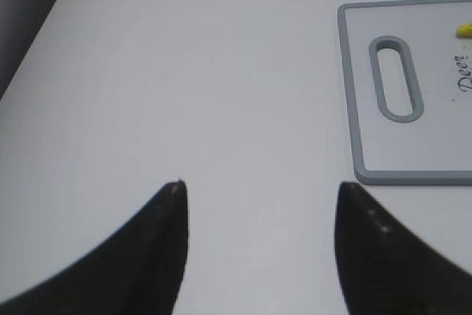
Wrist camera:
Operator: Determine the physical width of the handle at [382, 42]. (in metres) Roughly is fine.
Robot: 0.04 metres
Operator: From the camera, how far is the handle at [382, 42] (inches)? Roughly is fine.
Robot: 18 inches
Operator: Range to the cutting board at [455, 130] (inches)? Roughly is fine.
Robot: 15 inches
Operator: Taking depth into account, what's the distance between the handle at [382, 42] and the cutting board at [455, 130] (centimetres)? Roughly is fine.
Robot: 12 centimetres
